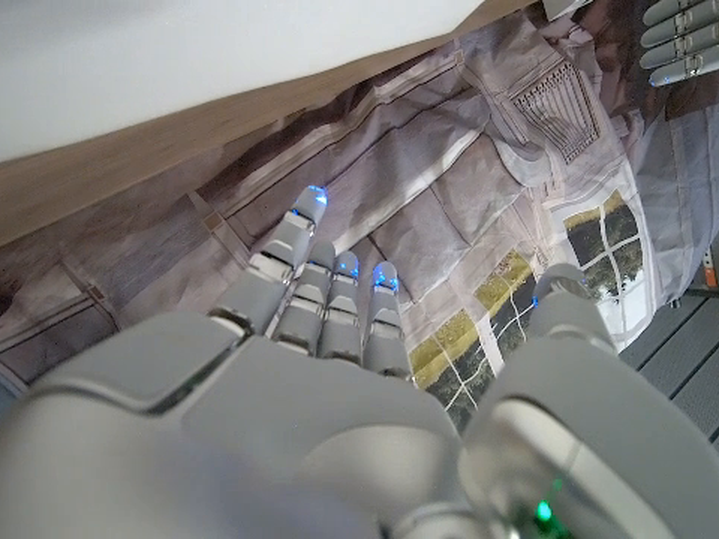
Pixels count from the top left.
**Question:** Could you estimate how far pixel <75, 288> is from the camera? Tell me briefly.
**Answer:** 50.0 cm.

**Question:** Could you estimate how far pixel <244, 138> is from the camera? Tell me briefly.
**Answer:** 57.0 cm.

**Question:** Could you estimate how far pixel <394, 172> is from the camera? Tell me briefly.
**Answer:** 63.4 cm.

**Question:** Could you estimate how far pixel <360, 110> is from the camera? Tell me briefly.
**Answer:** 64.2 cm.

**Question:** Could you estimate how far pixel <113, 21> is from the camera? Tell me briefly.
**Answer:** 21.7 cm.

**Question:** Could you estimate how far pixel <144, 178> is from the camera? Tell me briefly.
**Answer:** 52.3 cm.

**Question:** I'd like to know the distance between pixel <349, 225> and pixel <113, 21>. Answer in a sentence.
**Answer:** I'd say 44.1 cm.

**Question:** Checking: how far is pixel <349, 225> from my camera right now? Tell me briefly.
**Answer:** Approximately 63.2 cm.

